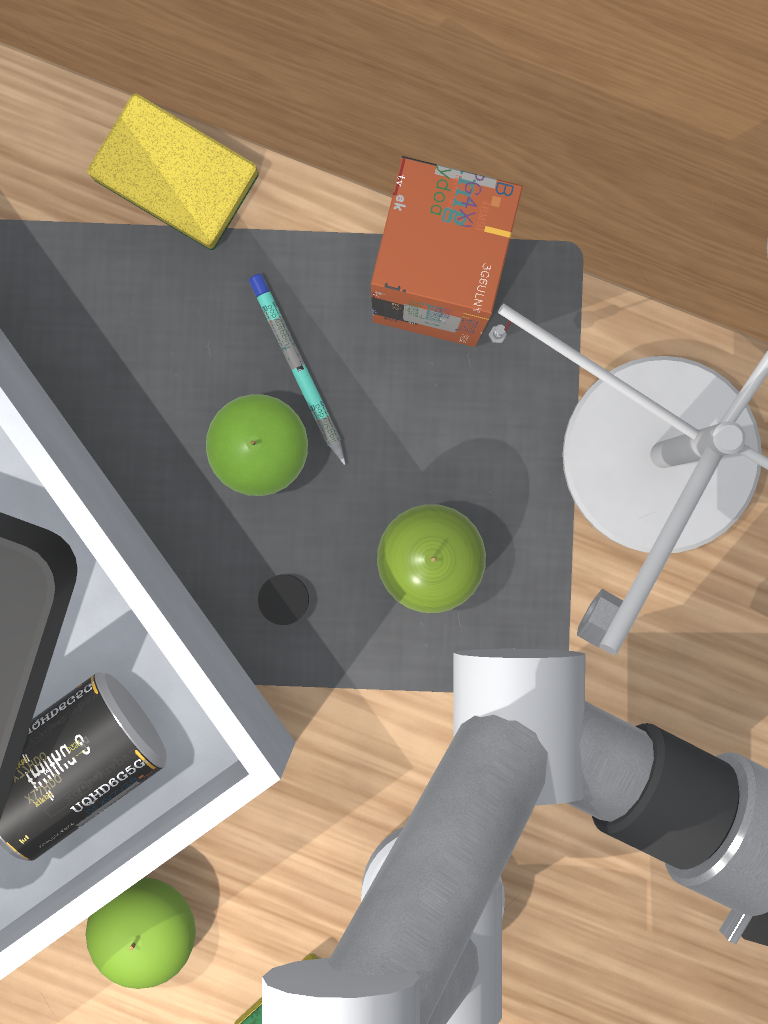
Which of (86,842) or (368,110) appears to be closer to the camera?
(86,842)

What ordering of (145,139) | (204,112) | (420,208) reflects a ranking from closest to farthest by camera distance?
(420,208) < (145,139) < (204,112)

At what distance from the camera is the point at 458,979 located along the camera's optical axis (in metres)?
0.910

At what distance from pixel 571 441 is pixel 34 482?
0.354m

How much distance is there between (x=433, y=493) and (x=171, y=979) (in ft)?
1.196

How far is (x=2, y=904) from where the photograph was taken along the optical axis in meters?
1.152

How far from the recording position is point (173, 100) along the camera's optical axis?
77.19 inches

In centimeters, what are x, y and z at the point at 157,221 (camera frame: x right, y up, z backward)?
(-15.0, 19.2, -115.9)

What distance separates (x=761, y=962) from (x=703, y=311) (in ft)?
3.165

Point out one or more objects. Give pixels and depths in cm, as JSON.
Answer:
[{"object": "cap", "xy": [283, 599], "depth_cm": 114.3}, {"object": "can", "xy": [77, 765], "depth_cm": 107.9}]

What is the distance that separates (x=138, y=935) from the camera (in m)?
1.091

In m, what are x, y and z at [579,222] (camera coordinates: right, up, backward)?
(0.219, 0.324, -1.959)

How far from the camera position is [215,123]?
196.0cm

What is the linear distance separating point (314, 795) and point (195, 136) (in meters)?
0.438

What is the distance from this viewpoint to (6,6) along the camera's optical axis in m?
1.961

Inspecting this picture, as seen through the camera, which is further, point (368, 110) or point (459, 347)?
point (368, 110)

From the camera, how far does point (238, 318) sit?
115.8 cm

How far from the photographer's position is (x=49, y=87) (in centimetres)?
116.0
